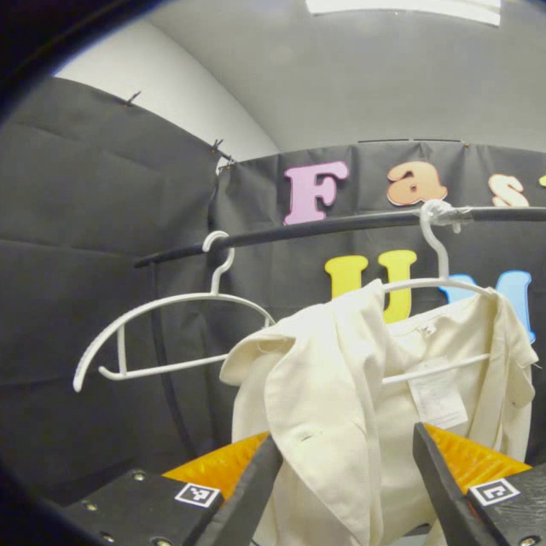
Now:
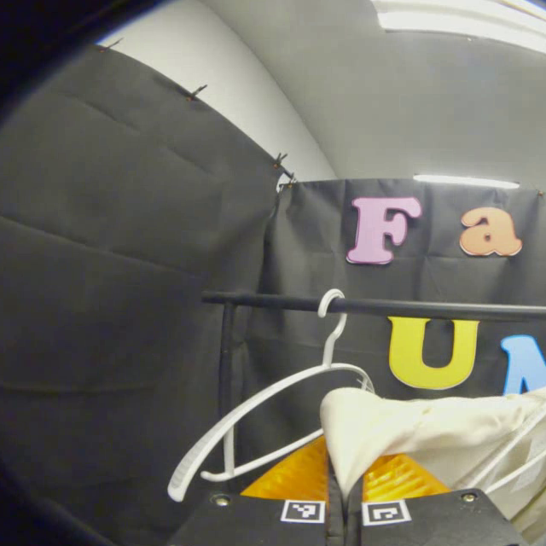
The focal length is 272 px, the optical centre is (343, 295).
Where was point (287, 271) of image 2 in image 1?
hidden
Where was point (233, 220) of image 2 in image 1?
[176, 205]
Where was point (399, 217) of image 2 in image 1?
[328, 180]
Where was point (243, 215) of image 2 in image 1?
[185, 200]
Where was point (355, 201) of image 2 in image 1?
[287, 172]
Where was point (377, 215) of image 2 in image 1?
[308, 181]
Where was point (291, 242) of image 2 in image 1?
[232, 217]
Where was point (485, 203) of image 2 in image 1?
[410, 158]
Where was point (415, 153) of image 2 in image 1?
[354, 125]
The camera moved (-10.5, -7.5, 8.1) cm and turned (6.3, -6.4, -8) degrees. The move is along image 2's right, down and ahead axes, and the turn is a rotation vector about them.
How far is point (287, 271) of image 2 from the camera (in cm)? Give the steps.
Same point in image 1: hidden, so can't triangulate
Depth ≈ 113.3 cm
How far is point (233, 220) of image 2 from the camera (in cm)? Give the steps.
Same point in image 1: (176, 205)
Lens distortion: too large to triangulate
Depth ≈ 102.6 cm
